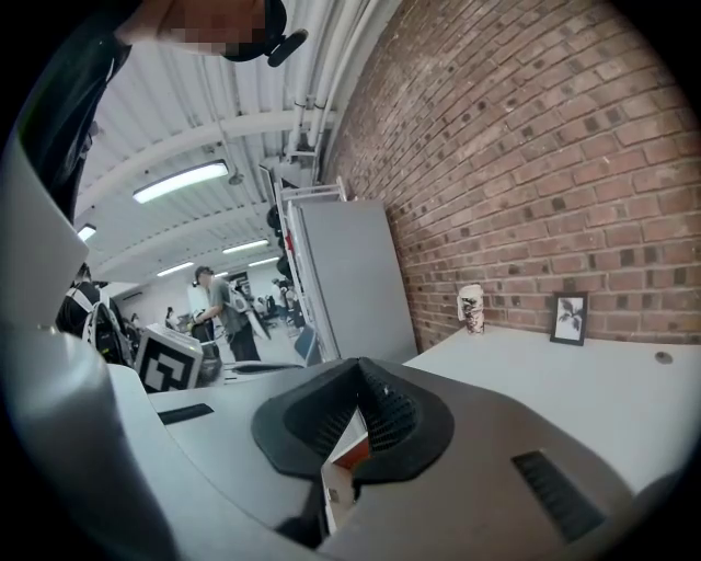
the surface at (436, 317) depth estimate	86 centimetres.
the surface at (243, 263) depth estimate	345 centimetres.
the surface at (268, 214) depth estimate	122 centimetres.
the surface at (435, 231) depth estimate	73 centimetres.
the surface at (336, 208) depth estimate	84 centimetres.
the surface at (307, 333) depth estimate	109 centimetres.
